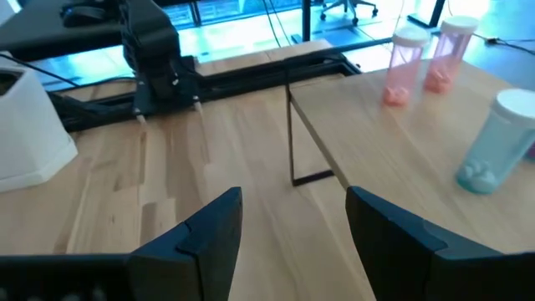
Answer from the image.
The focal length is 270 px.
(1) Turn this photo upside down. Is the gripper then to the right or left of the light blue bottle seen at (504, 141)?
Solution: Right
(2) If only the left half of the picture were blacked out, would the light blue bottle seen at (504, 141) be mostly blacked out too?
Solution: No
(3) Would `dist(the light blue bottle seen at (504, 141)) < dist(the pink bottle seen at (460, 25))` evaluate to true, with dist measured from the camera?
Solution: Yes
